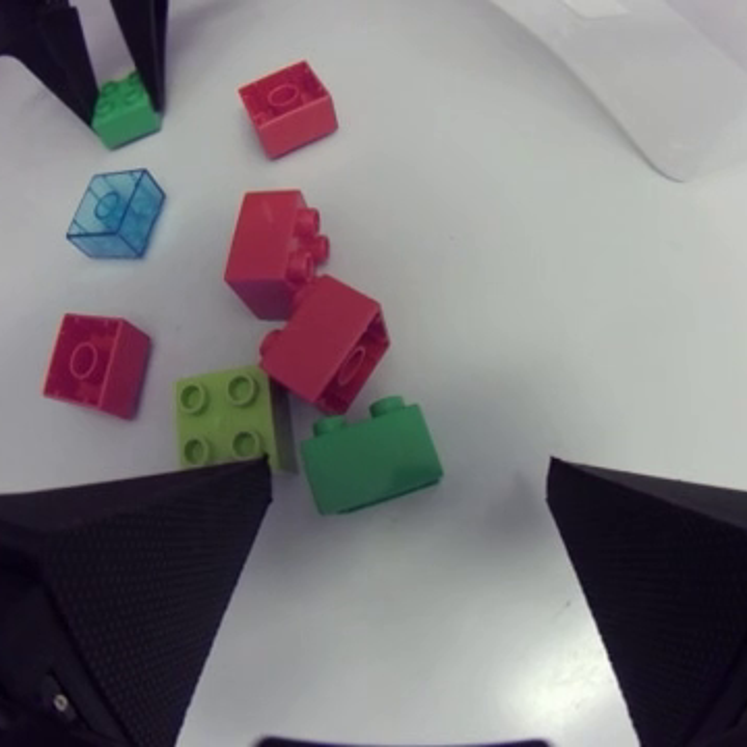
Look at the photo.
The span of the dark green brick at (374, 457) from edge to edge is 21 mm.
At its longest, the dark green brick at (374, 457) measures roughly 33 mm.
Measured in 3D, the distance from the dark green brick at (374, 457) to the lime brick at (229, 418) is 47 mm.
